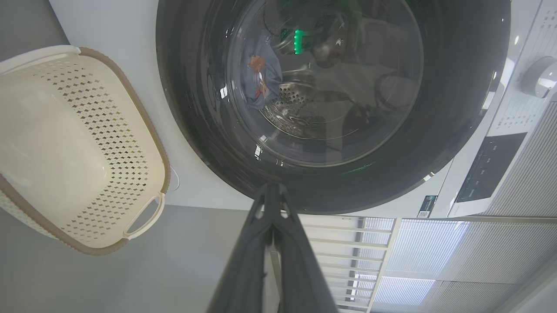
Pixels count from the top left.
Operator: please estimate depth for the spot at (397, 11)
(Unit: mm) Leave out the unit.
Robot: 273
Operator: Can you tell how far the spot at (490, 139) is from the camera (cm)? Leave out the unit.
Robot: 34.1
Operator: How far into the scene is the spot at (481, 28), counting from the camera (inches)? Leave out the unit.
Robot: 9.3
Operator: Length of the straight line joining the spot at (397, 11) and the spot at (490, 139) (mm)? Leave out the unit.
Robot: 265
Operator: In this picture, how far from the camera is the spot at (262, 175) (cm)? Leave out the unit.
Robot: 39.1
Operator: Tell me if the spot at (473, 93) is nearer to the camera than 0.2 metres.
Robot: No.
